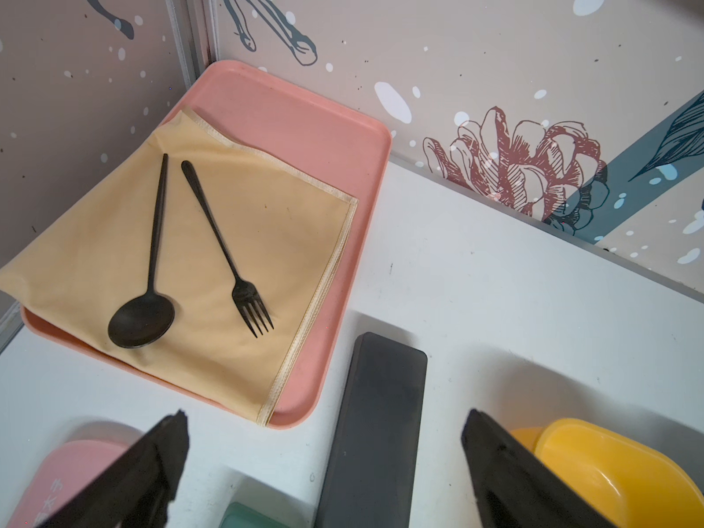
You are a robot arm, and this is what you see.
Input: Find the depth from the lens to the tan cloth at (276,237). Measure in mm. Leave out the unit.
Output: 319
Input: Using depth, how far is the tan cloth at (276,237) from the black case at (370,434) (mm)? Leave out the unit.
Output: 201
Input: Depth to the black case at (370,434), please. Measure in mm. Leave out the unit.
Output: 257
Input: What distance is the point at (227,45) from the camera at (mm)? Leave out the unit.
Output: 390
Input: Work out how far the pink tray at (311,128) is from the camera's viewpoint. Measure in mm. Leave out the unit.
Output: 399
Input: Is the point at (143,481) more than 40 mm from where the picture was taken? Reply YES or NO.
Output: YES
